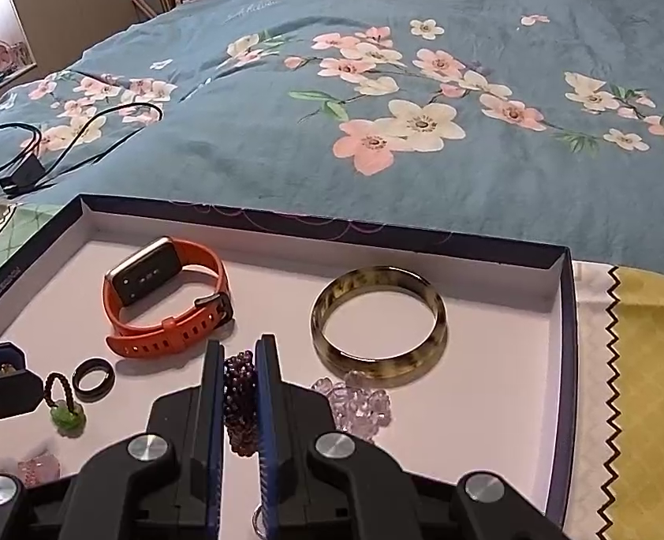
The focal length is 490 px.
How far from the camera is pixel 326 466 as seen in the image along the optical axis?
80 mm

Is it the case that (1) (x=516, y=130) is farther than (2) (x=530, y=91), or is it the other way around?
(2) (x=530, y=91)

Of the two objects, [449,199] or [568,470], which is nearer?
[568,470]

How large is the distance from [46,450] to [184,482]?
16.1 centimetres

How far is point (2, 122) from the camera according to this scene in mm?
792

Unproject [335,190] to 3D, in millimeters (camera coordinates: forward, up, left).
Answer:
(438, 71, -4)

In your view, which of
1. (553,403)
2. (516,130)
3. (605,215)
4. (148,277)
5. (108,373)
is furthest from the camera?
(516,130)

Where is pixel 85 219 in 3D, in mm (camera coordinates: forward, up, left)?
(301, 34, 168)

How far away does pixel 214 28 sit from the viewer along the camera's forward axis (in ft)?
3.244

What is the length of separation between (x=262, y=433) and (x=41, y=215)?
13.21 inches

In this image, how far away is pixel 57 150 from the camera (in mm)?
681

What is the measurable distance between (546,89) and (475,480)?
68.3cm

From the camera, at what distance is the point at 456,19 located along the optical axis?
0.789 metres

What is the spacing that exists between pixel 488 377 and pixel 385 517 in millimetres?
145

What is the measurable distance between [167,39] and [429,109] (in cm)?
84.5

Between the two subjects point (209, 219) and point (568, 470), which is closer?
point (568, 470)

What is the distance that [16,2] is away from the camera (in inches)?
68.73

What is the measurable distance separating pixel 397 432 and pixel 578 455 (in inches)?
3.02

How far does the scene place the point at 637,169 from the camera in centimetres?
43.3

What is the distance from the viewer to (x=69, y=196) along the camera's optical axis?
48.8cm

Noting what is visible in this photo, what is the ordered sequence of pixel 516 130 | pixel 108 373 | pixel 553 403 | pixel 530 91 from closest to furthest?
pixel 553 403 < pixel 108 373 < pixel 516 130 < pixel 530 91

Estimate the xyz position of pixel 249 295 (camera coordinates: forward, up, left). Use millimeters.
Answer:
(252, -14, 43)

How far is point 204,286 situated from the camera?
259mm
